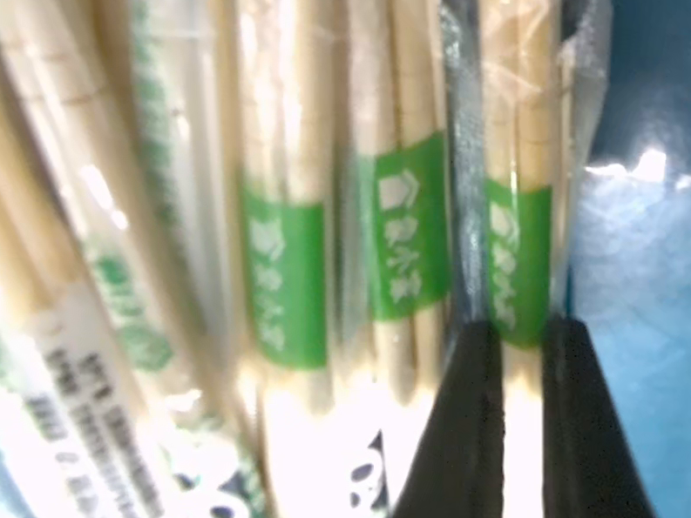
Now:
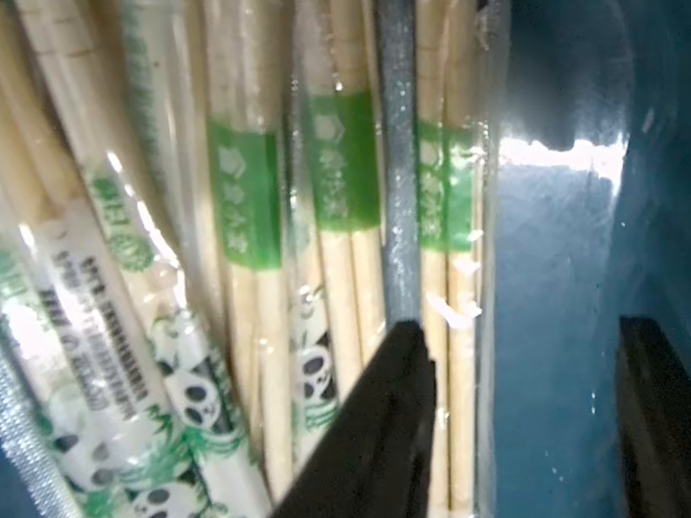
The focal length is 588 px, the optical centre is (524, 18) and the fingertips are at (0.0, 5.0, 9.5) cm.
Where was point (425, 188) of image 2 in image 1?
[497, 263]
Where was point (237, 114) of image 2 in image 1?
[275, 179]
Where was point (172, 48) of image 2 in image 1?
[195, 92]
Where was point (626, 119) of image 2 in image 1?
out of view
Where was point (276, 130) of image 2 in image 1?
[324, 198]
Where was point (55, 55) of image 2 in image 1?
[45, 101]
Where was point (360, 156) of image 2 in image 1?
[430, 218]
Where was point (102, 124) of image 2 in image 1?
[106, 189]
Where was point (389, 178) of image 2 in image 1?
[457, 243]
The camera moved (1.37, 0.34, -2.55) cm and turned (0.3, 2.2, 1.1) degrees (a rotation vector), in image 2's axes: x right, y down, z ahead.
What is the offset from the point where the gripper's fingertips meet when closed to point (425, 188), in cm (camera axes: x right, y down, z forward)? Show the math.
In image 1: (497, 263)
Lens distortion: small
Without the rotation = (497, 263) rotated by (-0.3, -2.2, -1.1) degrees = (479, 268)
Disparity in y = 268 - 188 = 80 px
Pixels from centre = 268 - 18 = 250 px
Depth = (focal length × move down - pixels from centre × move ahead) / disparity = (588 × 0.34 - 250 × (-2.55)) / 80 = (199.92 - (-637.5)) / 80 = 837.42 / 80 = 10.5 cm
Right of the camera ≈ -1.8 cm
Down from the camera ≈ 2.8 cm
From the fingertips = (right, down, depth) - fingertips = (-1.8, 2.8, 10.5) - (0.0, 5.0, 9.5) = (-1.8, -2.2, 1.0) cm
Between the fingers? no
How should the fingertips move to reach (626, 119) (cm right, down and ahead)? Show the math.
In image 1: out of view, so can't triangulate
Estimated depth ≈ 11.2 cm
Right of the camera = (x - centre x) × depth / focal length = (626 - 524) × 11.2 / 588 = 1.9 cm
Down from the camera = (y - centre y) × depth / focal length = (119 - 18) × 11.2 / 588 = 1.9 cm
From the fingertips = (right, down, depth) - fingertips = (1.9, 1.9, 11.2) - (0.0, 5.0, 9.5) = (1.9, -3.1, 1.7) cm
Between the fingers? no
